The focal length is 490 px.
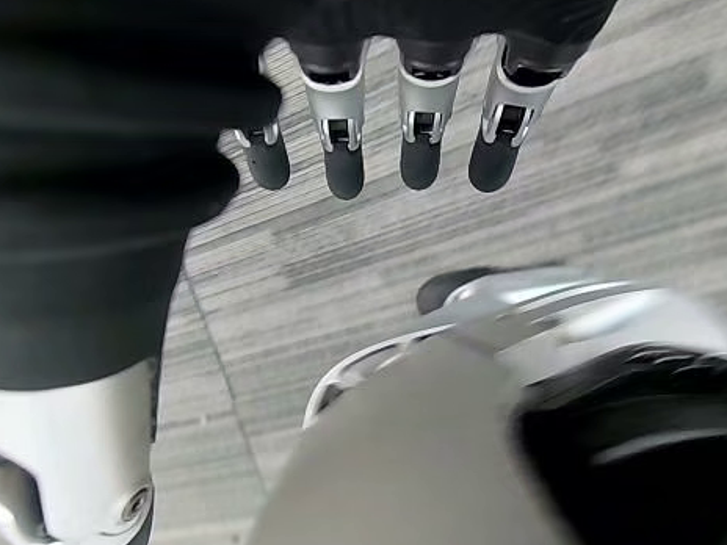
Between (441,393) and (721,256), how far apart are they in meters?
0.470

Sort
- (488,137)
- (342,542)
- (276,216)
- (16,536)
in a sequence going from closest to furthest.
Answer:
(16,536) → (342,542) → (488,137) → (276,216)

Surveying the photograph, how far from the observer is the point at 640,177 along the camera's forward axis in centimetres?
49.1

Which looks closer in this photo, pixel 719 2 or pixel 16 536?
pixel 16 536

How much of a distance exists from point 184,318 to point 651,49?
0.574m

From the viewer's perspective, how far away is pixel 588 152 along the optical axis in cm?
49.4

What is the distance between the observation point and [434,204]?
53.4 cm

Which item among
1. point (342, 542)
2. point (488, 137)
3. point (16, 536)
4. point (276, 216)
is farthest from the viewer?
point (276, 216)

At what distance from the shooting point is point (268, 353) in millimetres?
619

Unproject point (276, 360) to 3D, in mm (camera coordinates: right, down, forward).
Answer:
(-111, 113, 618)

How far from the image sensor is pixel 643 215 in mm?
497

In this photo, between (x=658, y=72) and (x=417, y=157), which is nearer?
(x=417, y=157)

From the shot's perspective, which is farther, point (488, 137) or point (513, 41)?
point (488, 137)

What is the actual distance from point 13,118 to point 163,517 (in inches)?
32.42

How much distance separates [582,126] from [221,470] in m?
0.608

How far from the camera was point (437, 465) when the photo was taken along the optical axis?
11.3 cm

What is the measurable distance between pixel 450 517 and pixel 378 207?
462 millimetres

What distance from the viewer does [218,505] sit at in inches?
27.05

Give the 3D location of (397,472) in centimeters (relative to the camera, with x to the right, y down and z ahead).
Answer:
(0.8, 4.6, 11.2)

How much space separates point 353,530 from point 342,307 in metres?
0.482

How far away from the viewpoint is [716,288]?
19.63 inches

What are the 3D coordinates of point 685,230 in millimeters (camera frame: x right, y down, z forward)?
(298, -38, 493)

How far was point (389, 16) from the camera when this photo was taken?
0.080 meters
